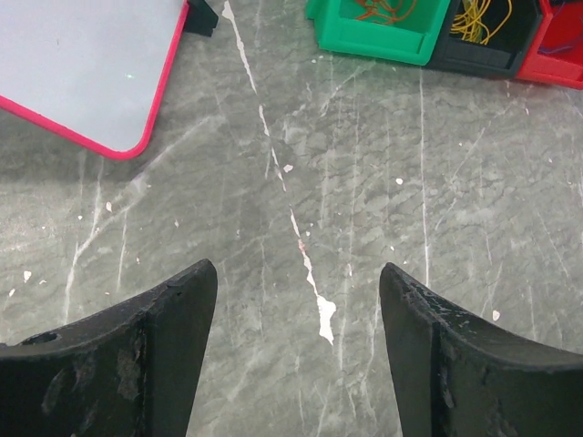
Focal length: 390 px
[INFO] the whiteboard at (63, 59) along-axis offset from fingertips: 15.0 cm
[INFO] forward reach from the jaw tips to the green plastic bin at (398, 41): 29.4 cm
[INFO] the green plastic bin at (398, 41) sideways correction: right by 8.6 cm
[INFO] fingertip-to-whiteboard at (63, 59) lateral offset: left by 15.2 cm
